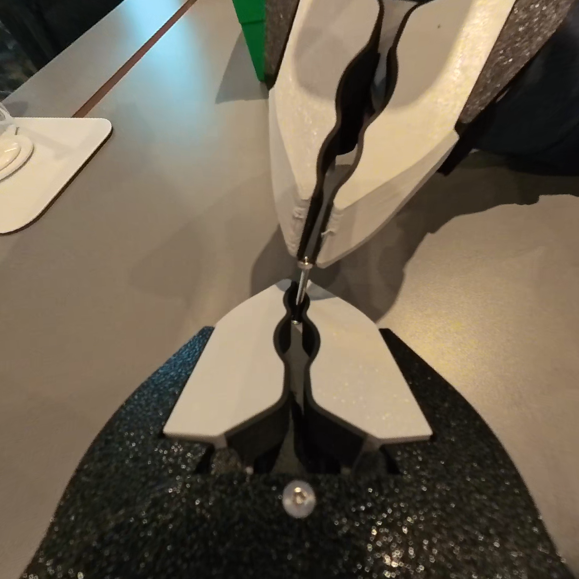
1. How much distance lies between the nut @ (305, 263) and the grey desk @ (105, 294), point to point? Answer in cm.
17.6 cm.
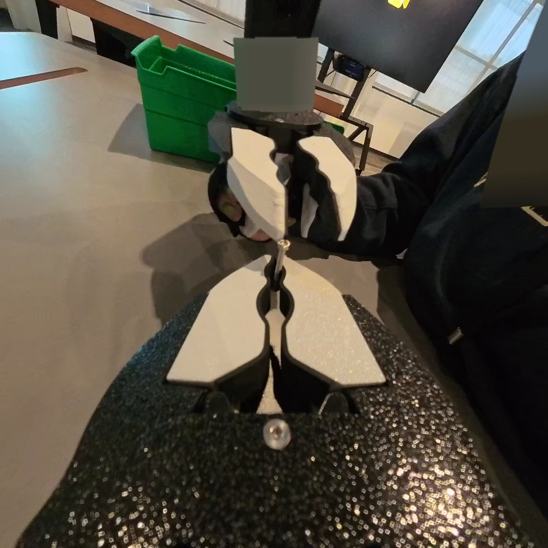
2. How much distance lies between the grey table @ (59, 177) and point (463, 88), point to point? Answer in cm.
495.1 cm.
